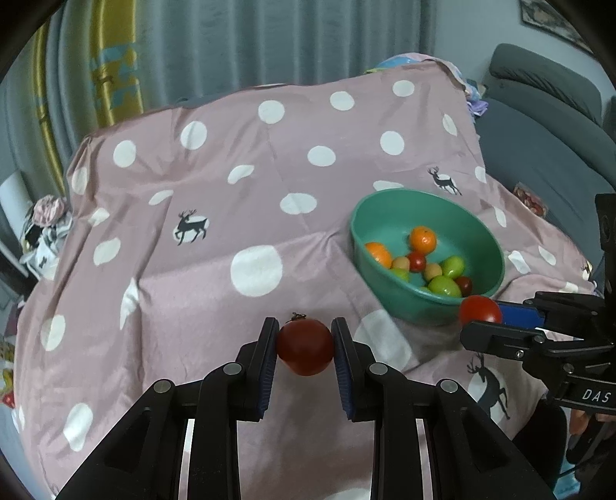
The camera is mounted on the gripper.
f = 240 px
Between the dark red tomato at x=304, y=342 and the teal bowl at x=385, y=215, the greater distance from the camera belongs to the teal bowl.
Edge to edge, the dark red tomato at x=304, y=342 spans 0.028 m.
